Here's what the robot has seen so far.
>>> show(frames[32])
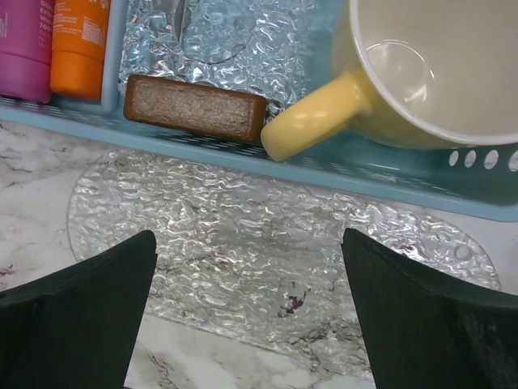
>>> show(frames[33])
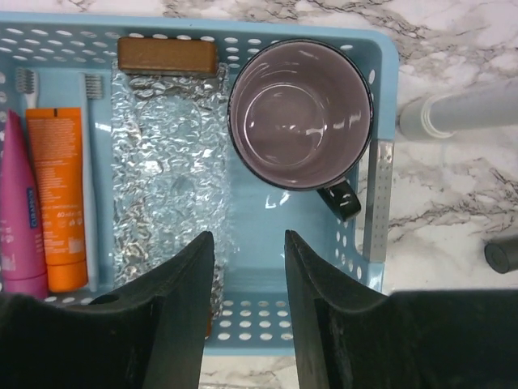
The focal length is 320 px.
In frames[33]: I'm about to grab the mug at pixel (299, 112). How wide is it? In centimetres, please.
8.8

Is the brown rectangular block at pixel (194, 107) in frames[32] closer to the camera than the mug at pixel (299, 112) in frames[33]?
yes

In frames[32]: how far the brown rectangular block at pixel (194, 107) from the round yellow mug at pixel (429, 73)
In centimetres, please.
14.2

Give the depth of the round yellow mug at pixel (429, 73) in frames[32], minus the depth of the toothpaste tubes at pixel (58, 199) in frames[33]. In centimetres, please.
-6.4

